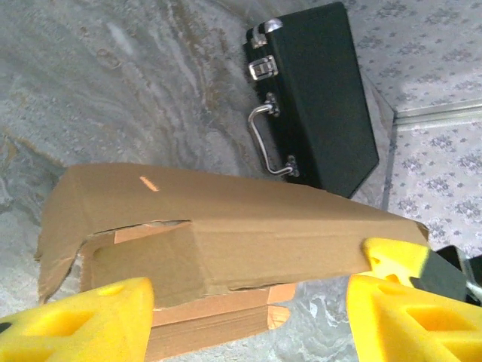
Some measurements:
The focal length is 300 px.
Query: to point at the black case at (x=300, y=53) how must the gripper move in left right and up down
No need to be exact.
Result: right by 68 mm and up by 57 mm
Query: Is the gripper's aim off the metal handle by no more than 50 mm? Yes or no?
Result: no
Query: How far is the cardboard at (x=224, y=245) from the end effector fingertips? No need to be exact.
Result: 49 mm
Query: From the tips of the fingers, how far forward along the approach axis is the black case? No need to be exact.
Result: 356 mm
